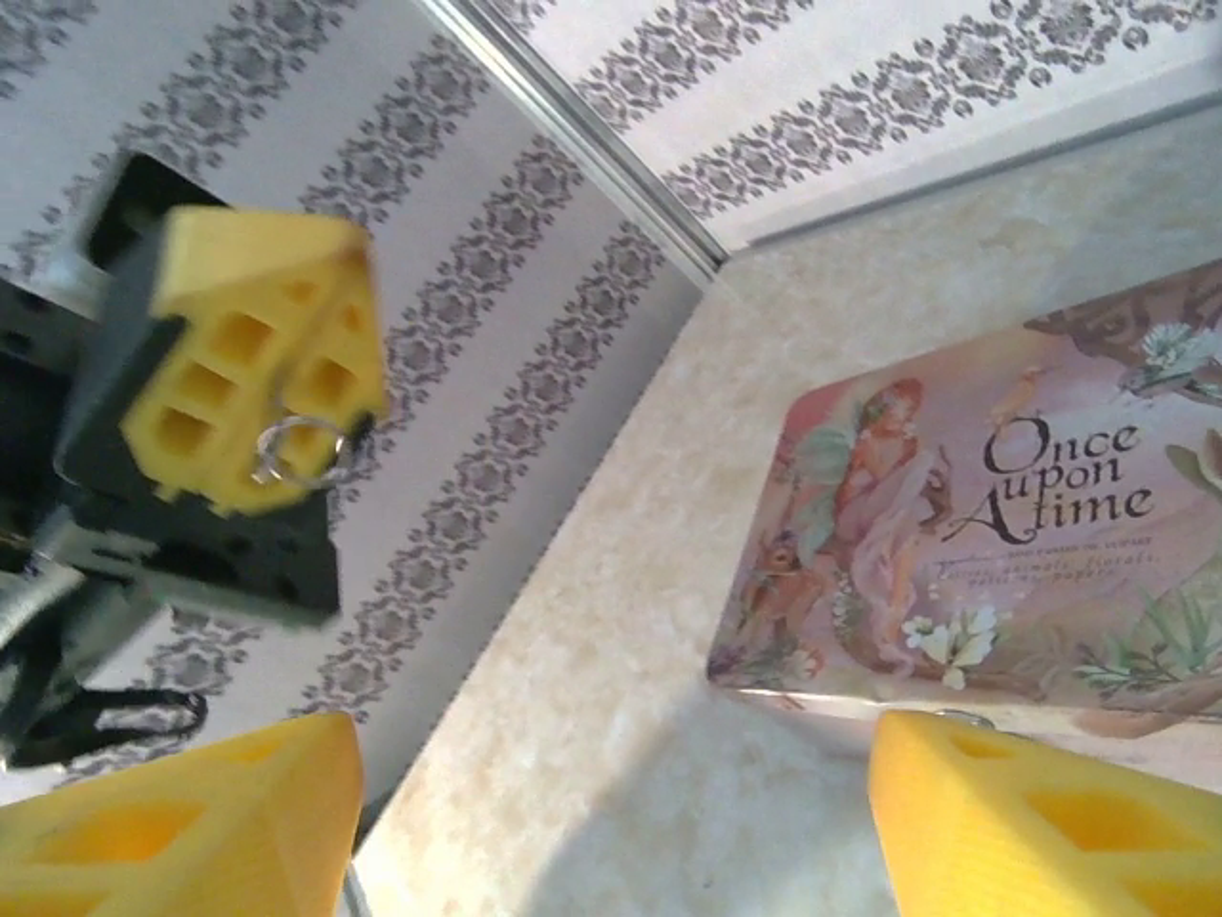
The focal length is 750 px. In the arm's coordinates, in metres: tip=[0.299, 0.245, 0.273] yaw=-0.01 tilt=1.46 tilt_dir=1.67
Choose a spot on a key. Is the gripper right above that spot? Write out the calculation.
Key: at (306, 446)
Going straight down, the gripper lands: below the picture
Error right in the picture: about -0.053 m
Error up in the picture: about 0.082 m
Picture right, in the arm's axes = (cos(yaw), sin(yaw)) = (cos(-0.01), sin(-0.01)) = (1.000, -0.010)
Picture up, in the arm's axes = (-sin(yaw), cos(yaw)) = (0.010, 1.000)
Move = error right * picture right + error up * picture up = -0.053 * (1.000, -0.010) + 0.082 * (0.010, 1.000) = (-0.052, 0.083) m
Goal = tip + move = (0.299, 0.245) + (-0.052, 0.083) = (0.247, 0.328) m
Length of the move = sqrt((-0.052)^2 + 0.083^2) = 0.098 m
Lined up (within 0.02 m)? 0.098 >= 0.02, so no
